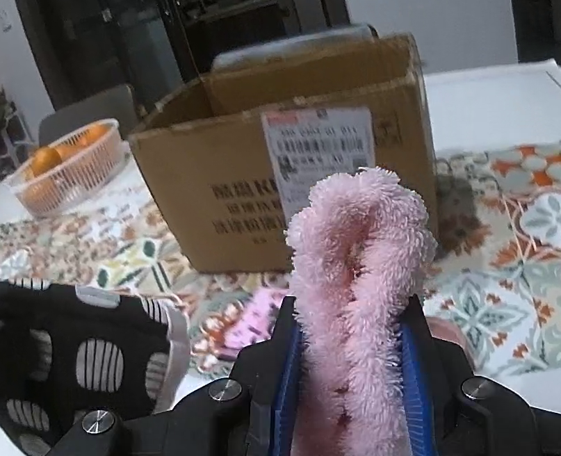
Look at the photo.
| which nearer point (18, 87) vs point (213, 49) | Point (18, 87) |
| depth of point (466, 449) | 0.062 metres |
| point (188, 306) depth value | 0.376 metres |
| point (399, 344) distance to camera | 0.098 metres |
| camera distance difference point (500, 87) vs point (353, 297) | 0.439 metres |
